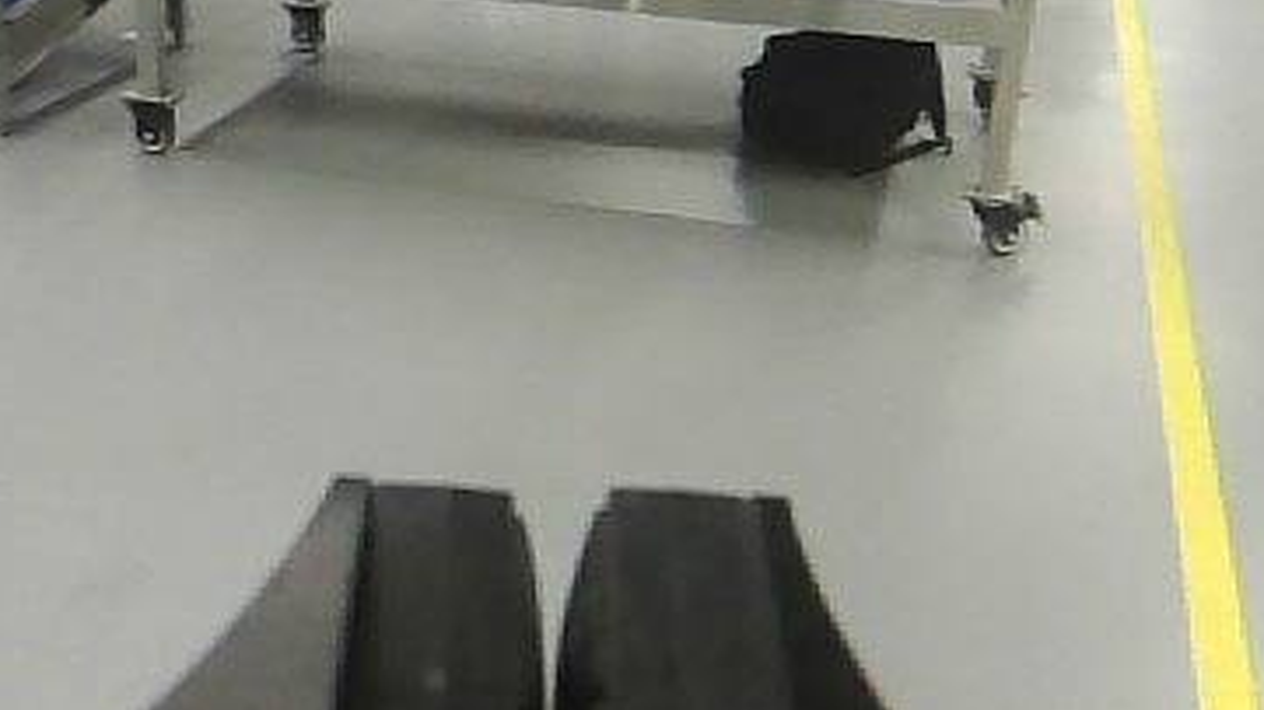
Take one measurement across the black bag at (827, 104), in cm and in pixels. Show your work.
Actual span ≈ 35.2 cm
Edge pixels: (740, 104), (943, 104)
Span in pixels = 943 − 740 = 203 px
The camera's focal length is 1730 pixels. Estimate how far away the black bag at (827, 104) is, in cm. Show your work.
Depth = focal length × actual span ÷ span in pixels = 1730 × 35.2 ÷ 203 = 300.0 cm
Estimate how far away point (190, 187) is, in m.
2.736
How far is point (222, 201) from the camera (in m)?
2.676
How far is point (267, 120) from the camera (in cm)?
305.3
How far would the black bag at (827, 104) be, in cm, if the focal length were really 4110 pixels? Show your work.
Depth = focal length × actual span ÷ span in pixels = 4110 × 35.2 ÷ 203 = 712.7 cm
